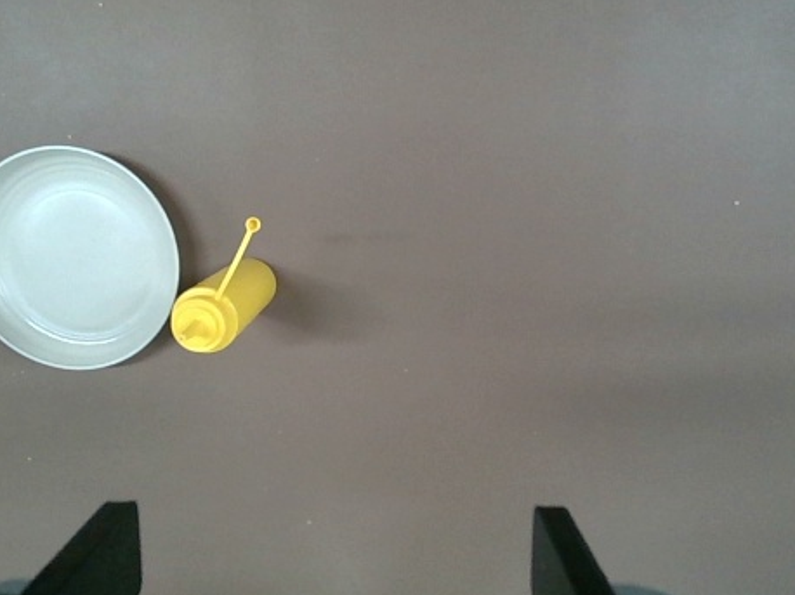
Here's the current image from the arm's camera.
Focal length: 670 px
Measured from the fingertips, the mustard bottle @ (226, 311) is 31.2 cm away.
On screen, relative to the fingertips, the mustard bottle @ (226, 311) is higher.
